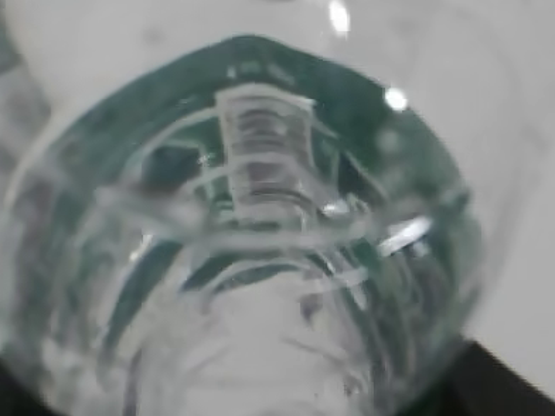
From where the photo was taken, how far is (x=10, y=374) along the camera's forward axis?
0.087 meters

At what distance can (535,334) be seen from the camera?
0.385m

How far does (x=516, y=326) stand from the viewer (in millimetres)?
387

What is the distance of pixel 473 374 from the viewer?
0.295 ft

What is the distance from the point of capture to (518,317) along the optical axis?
386 mm
